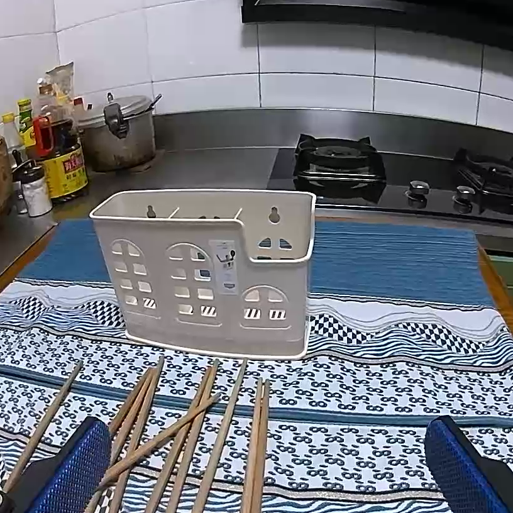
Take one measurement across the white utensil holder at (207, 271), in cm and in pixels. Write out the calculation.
Real size ≈ 15.3 cm
Edge pixels: (195, 351), (203, 190)
Apparent size = √((203 − 195)² + (351 − 190)²) = 161 px
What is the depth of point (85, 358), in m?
0.371
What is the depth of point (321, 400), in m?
0.318
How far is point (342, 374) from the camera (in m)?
0.341
